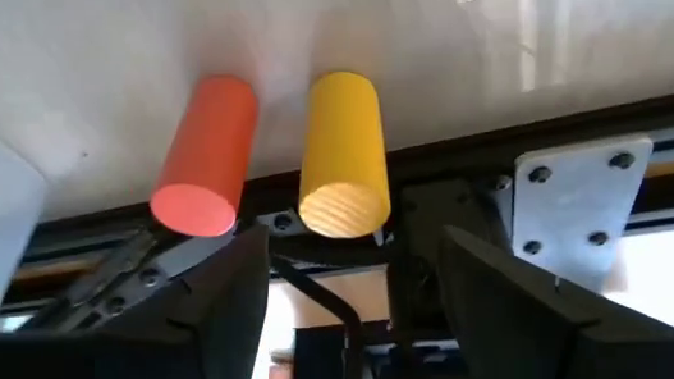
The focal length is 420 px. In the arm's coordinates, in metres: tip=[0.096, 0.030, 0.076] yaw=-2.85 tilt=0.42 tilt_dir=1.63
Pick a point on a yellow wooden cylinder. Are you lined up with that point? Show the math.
Yellow wooden cylinder: pixel (343, 150)
Spot straight below the gripper: (352, 166)
Gap right in the picture: about -0.004 m
Gap up in the picture: about 0.001 m
Picture right, in the arm's axes = (cos(yaw), sin(yaw)) = (cos(-2.85), sin(-2.85)) = (-0.958, -0.287)
Picture up, in the arm's axes = (-sin(yaw), cos(yaw)) = (0.287, -0.958)
Move = gap right * picture right + gap up * picture up = -0.004 * (-0.958, -0.287) + 0.001 * (0.287, -0.958) = (0.004, 0.000) m
Goal = tip + move = (0.096, 0.030) + (0.004, 0.000) = (0.100, 0.030) m
Distance to move = sqrt(0.004^2 + 0.000^2) = 0.004 m
Lined up (within 0.02 m)? 0.004 < 0.02, so yes
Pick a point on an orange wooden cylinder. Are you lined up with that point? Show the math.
Orange wooden cylinder: pixel (207, 156)
Spot straight below the gripper: (352, 166)
Gap right in the picture: about -0.050 m
Gap up in the picture: about -0.005 m (measured in the arm's xy plane; from this camera angle, the point appears above the landing spot)
Picture right, in the arm's axes = (cos(yaw), sin(yaw)) = (cos(-2.85), sin(-2.85)) = (-0.958, -0.287)
Picture up, in the arm's axes = (-sin(yaw), cos(yaw)) = (0.287, -0.958)
Move = gap right * picture right + gap up * picture up = -0.050 * (-0.958, -0.287) + (-0.005) * (0.287, -0.958) = (0.046, 0.019) m
Goal = tip + move = (0.096, 0.030) + (0.046, 0.019) = (0.142, 0.049) m
Distance to move = sqrt(0.046^2 + 0.019^2) = 0.050 m
Lined up (within 0.02 m)? 0.050 >= 0.02, so no
